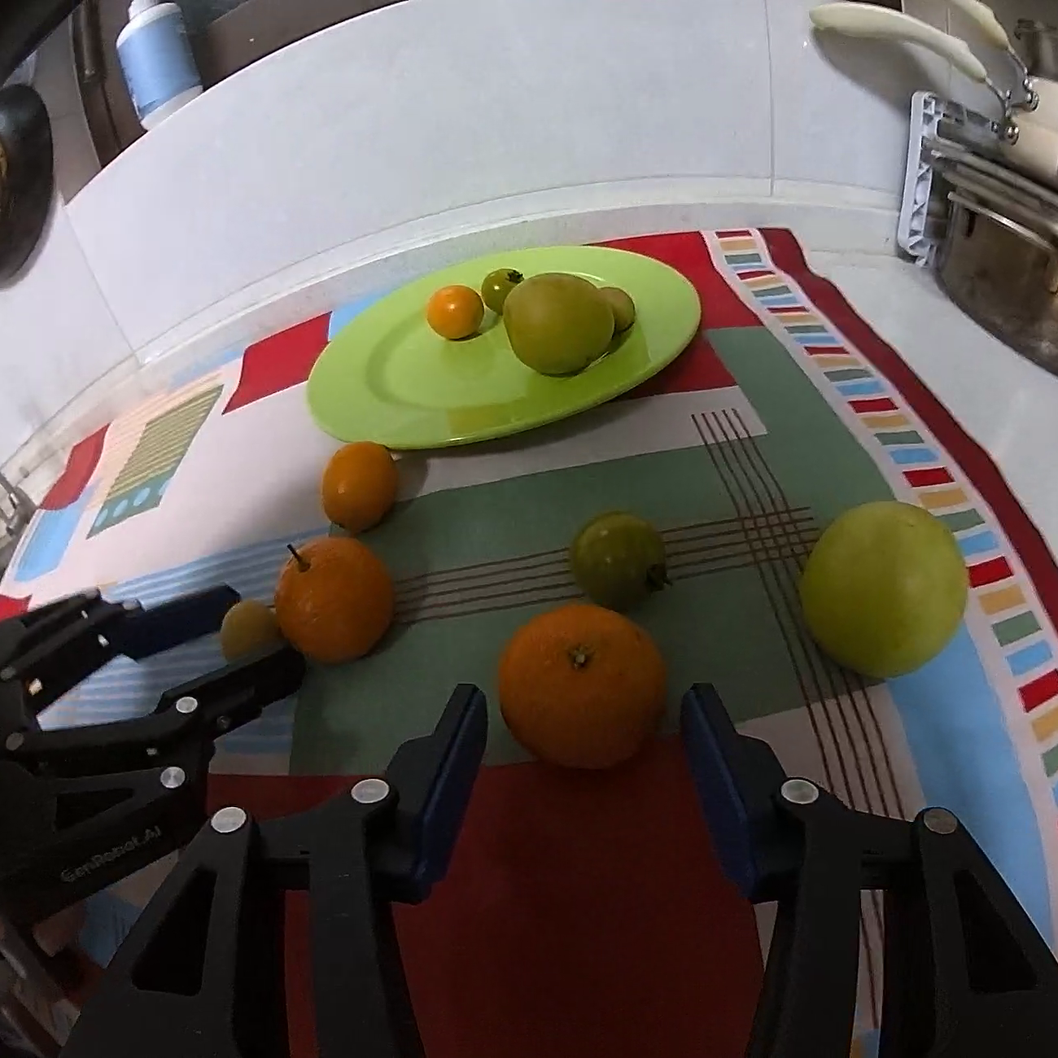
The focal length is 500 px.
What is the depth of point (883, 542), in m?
0.109
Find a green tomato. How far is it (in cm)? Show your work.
Position in the image: (618, 553)
Endpoints: (578, 585), (658, 534)
Apparent size = √((658 - 578)² + (585 - 534)²) = 95 px
Physical size ≈ 2.7 cm
Depth = focal length × physical size / apparent size = 500 × 2.7 / 95 = 14.2 cm
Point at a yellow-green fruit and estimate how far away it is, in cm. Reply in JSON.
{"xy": [556, 313], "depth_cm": 19.5}
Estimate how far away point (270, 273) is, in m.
0.297
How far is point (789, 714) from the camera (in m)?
0.127
